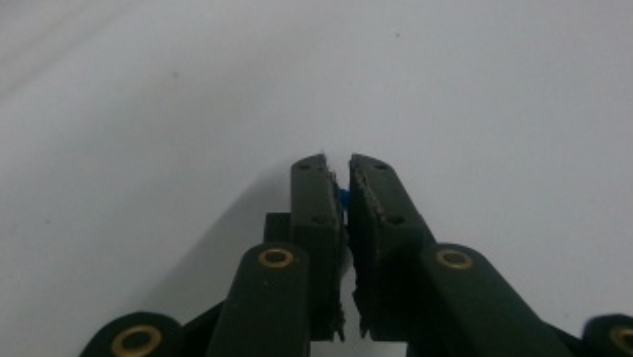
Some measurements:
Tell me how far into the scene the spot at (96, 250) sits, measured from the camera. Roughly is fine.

10 cm.

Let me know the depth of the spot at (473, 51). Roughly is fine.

15 cm.

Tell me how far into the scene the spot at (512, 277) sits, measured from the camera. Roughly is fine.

12 cm.

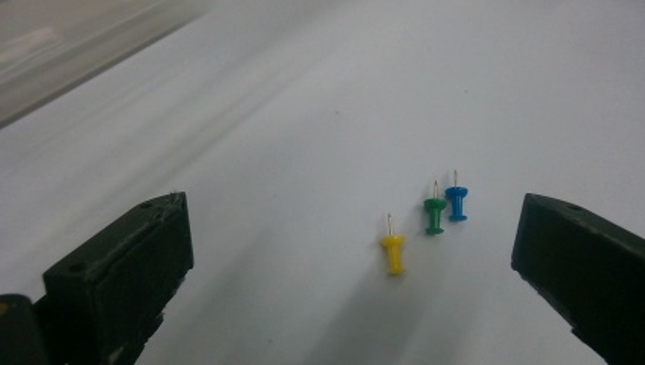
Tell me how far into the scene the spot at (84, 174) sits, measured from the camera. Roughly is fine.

13 cm.

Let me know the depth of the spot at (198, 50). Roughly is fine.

16 cm.

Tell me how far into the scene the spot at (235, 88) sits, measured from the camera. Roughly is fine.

15 cm.

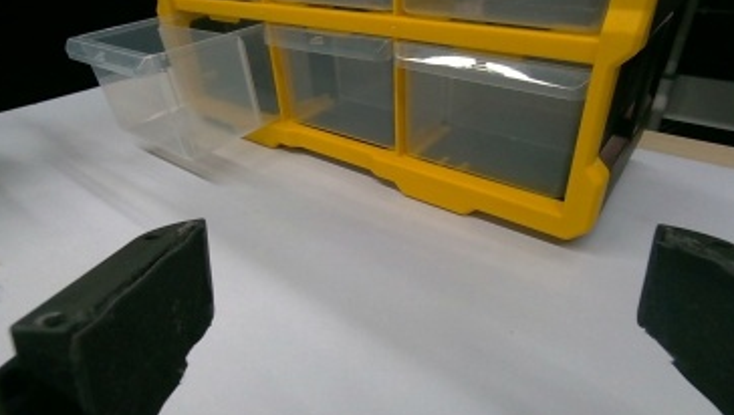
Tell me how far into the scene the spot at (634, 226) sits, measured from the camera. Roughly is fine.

27 cm.

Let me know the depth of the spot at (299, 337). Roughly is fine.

22 cm.

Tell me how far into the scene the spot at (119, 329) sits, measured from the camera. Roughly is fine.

6 cm.

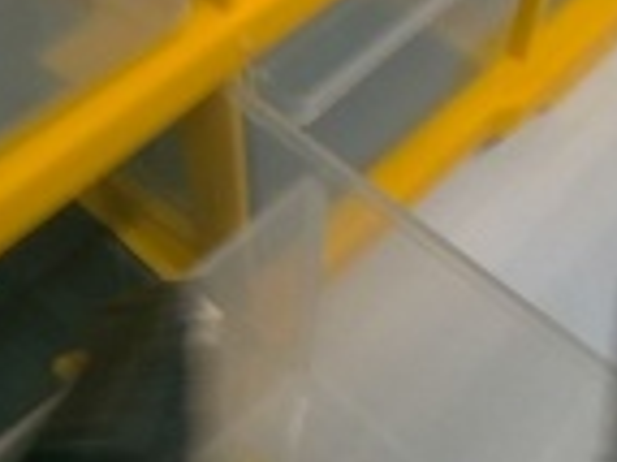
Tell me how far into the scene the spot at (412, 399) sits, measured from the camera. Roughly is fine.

25 cm.

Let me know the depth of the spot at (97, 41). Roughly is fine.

15 cm.

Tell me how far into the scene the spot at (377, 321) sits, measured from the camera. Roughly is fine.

27 cm.

